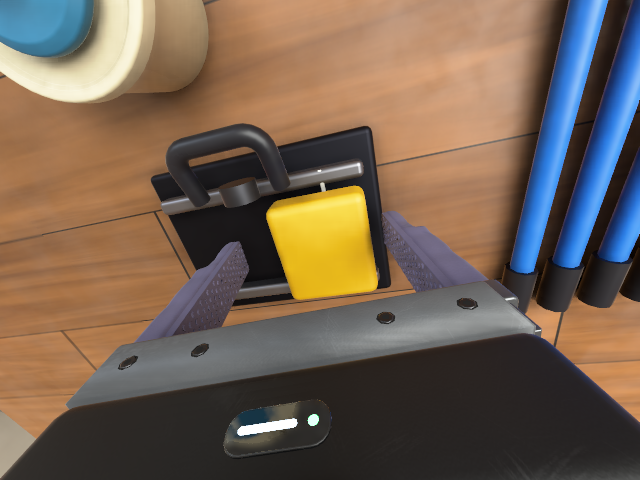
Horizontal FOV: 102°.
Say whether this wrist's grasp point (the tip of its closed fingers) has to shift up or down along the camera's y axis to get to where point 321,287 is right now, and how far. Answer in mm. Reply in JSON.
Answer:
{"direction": "down", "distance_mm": 32}

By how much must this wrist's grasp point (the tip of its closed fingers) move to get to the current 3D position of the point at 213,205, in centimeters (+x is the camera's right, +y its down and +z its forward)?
(-7.7, -2.8, 1.2)

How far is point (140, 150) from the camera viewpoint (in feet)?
0.68

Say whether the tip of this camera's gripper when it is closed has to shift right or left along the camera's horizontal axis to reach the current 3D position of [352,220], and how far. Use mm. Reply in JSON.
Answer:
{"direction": "right", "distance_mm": 25}

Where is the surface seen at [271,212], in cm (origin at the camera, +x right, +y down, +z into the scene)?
(-3.1, -1.8, 16.4)

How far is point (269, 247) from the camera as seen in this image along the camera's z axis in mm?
225

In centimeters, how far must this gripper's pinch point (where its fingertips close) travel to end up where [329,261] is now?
2.1

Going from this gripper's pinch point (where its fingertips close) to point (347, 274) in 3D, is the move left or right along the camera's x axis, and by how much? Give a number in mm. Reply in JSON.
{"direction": "right", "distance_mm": 24}

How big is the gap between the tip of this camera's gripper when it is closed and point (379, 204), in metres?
0.06

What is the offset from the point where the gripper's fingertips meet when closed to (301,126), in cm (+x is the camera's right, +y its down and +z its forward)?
(-0.8, -8.4, 0.2)

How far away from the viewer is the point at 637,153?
0.557ft

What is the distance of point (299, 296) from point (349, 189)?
0.09 metres

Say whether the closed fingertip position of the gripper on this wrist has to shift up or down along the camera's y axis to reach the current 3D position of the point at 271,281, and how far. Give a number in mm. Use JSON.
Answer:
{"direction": "down", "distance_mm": 36}

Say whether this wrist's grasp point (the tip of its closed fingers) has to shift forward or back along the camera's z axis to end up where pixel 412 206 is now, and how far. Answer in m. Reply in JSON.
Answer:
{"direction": "forward", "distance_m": 0.022}

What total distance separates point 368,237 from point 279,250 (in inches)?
2.36

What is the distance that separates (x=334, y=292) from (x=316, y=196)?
70 millimetres

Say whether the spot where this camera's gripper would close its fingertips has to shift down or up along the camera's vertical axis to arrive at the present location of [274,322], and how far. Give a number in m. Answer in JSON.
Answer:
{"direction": "down", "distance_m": 0.022}

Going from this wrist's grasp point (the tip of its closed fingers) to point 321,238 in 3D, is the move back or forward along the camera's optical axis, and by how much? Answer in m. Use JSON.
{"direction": "back", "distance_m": 0.018}

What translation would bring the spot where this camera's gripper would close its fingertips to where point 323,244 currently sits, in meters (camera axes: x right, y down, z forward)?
(0.007, 0.001, -0.017)

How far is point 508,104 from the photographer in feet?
0.56
